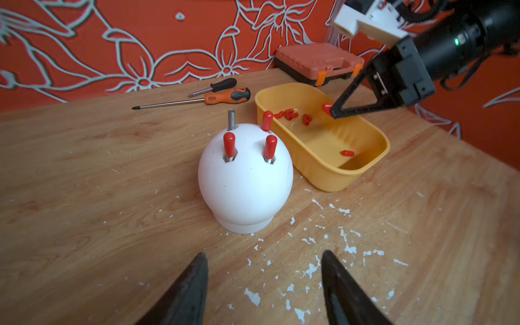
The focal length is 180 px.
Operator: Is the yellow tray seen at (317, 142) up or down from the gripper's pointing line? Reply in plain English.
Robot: In the end effector's frame, the vertical direction toward the yellow tray seen at (317, 142) is down.
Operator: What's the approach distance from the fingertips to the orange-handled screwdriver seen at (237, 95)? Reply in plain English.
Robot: Moving straight along its axis, the tool tip reaches the level of the orange-handled screwdriver seen at (237, 95) after 15.3 in.
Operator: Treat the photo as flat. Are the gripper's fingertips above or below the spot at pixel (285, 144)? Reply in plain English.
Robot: In the photo, the gripper's fingertips are below the spot at pixel (285, 144).
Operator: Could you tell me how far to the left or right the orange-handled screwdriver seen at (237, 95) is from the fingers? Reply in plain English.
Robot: With respect to the gripper tips, the lateral displacement of the orange-handled screwdriver seen at (237, 95) is 2.4 in to the left.
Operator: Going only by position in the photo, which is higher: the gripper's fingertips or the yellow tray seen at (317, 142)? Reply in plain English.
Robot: In the photo, the yellow tray seen at (317, 142) appears higher than the gripper's fingertips.
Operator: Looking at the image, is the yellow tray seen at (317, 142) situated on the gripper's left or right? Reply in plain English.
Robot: Relative to the end effector, the yellow tray seen at (317, 142) falls on the right.
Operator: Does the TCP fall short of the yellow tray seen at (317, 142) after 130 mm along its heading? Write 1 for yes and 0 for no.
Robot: 1
